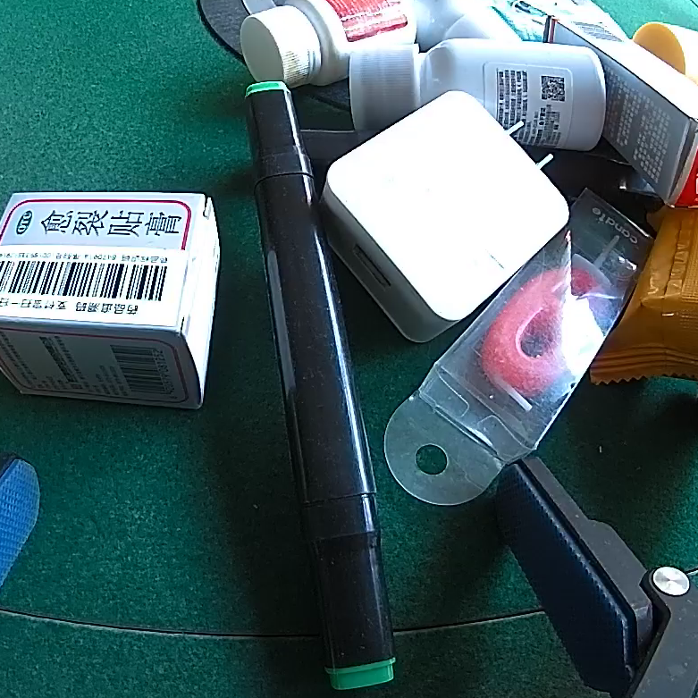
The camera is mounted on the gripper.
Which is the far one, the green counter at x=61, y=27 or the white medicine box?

My answer is the green counter.

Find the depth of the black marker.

It's roughly 10.5 cm from the lens.

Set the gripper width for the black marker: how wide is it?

1.3 cm, roughly.

